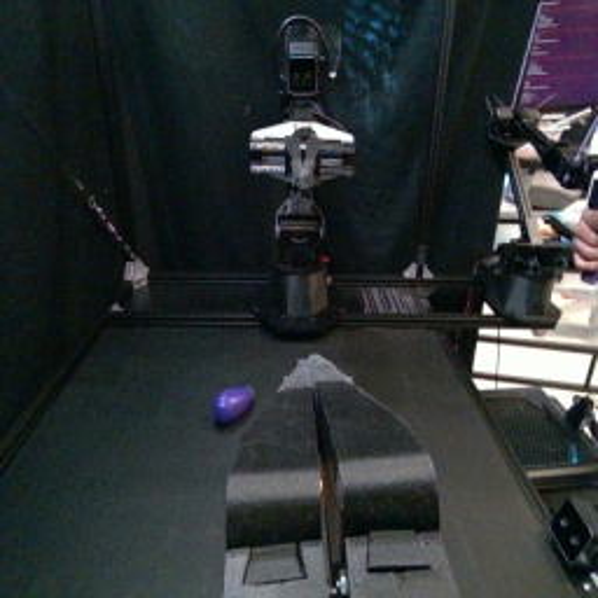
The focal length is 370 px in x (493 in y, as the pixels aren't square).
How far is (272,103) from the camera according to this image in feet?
3.275
